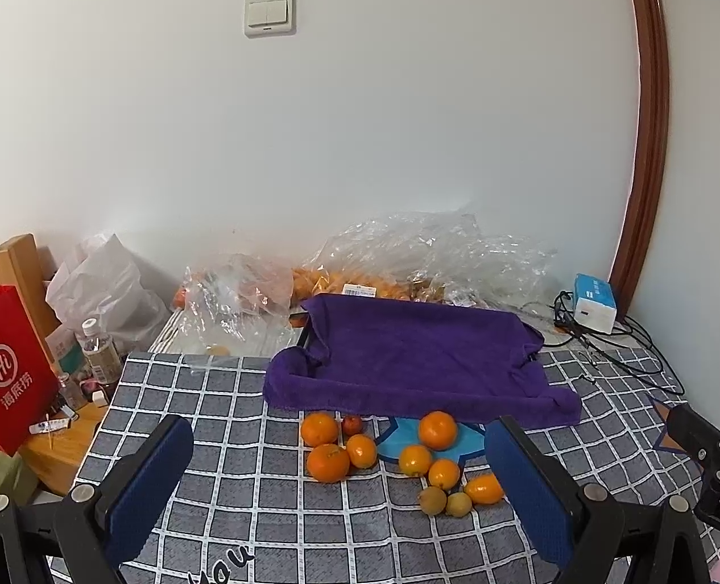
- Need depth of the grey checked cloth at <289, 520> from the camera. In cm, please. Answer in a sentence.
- In this image, the depth of the grey checked cloth at <289, 520> is roughly 26.1 centimetres.
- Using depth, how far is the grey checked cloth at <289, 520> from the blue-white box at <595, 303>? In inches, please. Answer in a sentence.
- As the crow flies, the grey checked cloth at <289, 520> to the blue-white box at <595, 303> is 24.4 inches.
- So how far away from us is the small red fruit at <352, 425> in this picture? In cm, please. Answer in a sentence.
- The z-distance from the camera to the small red fruit at <352, 425> is 35.5 centimetres.
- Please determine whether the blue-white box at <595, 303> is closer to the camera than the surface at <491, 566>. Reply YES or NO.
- NO
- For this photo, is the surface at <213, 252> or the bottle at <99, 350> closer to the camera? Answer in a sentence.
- Of the bottle at <99, 350> and the surface at <213, 252>, the one nearer the lens is the bottle at <99, 350>.
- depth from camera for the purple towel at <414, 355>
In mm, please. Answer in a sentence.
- Along the camera's viewing axis, the purple towel at <414, 355> is 483 millimetres out.
